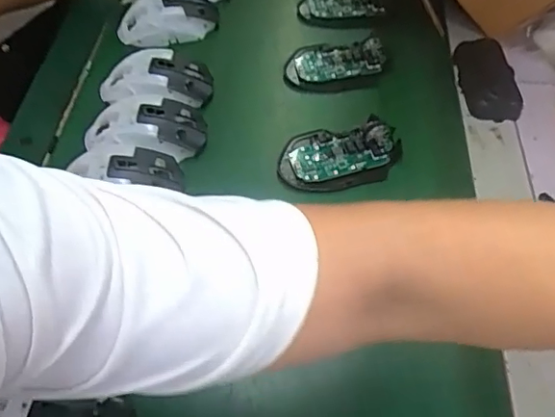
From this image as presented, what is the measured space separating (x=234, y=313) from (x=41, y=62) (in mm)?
648

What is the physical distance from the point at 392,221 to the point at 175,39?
0.442 meters

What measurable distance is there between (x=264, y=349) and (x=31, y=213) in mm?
108

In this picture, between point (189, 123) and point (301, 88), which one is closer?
point (189, 123)

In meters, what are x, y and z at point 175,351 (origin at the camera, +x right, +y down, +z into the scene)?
(-0.042, 0.058, 0.224)

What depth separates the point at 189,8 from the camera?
62.0 centimetres

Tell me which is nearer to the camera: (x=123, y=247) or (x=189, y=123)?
(x=123, y=247)

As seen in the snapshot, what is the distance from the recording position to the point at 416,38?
1.947 ft

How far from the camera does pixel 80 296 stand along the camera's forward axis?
20.2 centimetres

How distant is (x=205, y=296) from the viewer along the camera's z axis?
0.220 meters

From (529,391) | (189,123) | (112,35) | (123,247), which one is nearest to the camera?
(123,247)

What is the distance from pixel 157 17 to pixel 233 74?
0.110 metres

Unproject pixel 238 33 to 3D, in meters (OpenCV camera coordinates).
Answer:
(-0.047, -0.210, 0.660)

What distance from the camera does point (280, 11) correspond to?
68.2cm

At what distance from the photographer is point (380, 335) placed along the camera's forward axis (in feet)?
0.918

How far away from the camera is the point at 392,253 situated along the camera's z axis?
0.257m

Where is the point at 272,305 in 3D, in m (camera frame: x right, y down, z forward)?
(-0.002, 0.040, 0.225)

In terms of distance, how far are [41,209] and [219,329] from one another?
3.29 inches

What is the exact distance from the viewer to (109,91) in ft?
1.874

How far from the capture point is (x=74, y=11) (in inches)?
26.13

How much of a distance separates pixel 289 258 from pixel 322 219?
4.2 cm

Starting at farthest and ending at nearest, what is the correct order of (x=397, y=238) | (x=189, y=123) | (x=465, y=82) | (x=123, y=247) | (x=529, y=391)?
(x=465, y=82), (x=189, y=123), (x=529, y=391), (x=397, y=238), (x=123, y=247)
